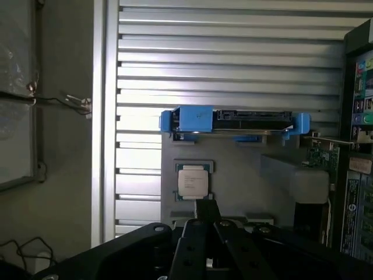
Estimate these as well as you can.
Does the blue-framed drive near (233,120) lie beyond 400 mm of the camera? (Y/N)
N
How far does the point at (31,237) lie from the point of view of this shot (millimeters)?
Maybe 1217 mm.
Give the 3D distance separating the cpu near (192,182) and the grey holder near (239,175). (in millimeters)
It's about 71 mm.
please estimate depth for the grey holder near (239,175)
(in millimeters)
It's about 335 mm away.
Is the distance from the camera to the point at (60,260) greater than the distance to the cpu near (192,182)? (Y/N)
Y
